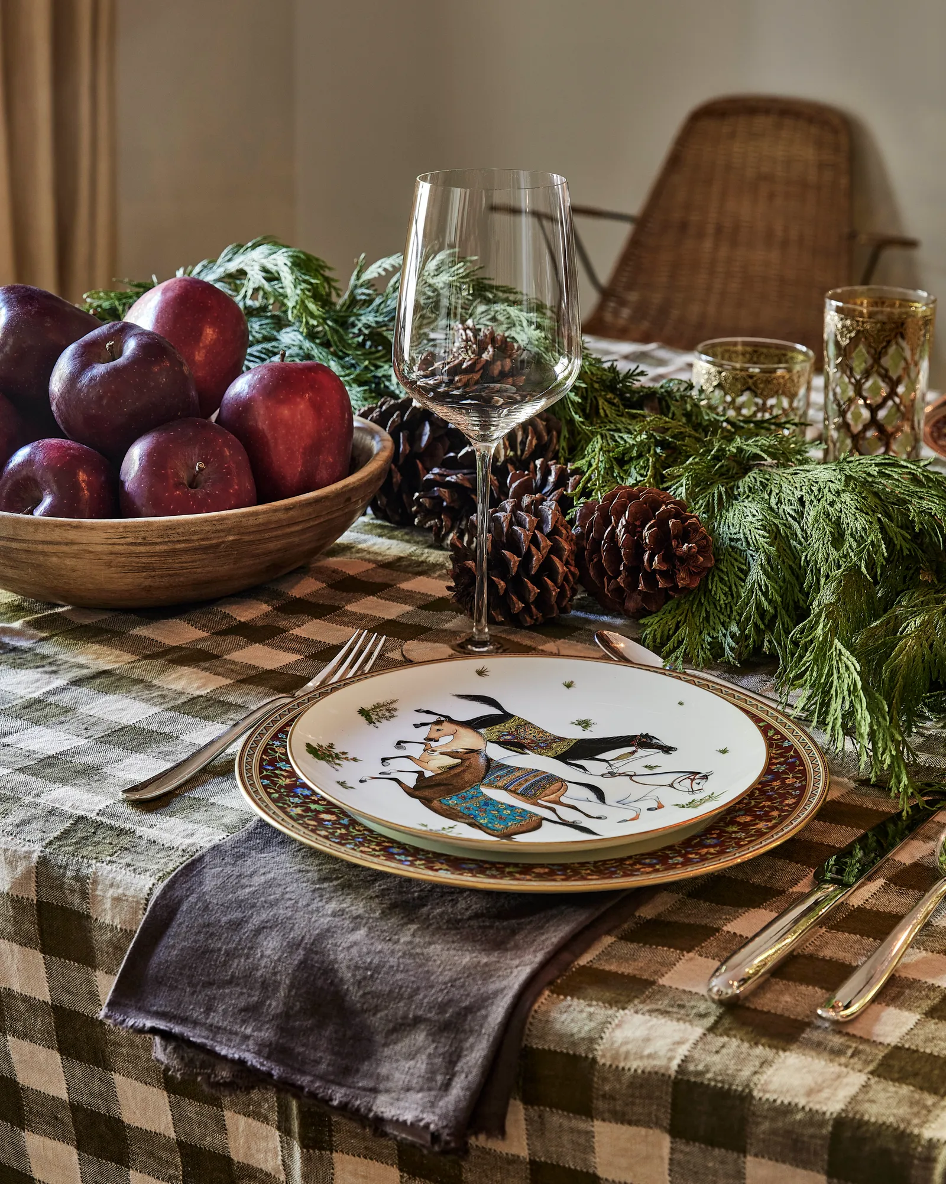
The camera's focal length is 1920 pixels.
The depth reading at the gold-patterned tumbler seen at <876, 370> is 1298 mm.
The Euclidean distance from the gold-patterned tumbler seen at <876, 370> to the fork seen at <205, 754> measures 587 mm.
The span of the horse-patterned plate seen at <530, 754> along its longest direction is 226 mm.
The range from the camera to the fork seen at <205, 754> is 939 mm.
